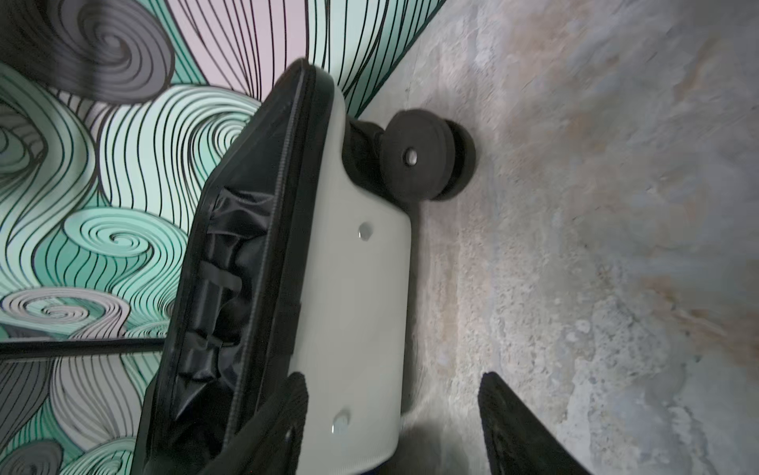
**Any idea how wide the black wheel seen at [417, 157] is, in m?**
approx. 0.055 metres

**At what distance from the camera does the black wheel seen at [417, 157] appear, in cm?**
approx. 18.6 centimetres

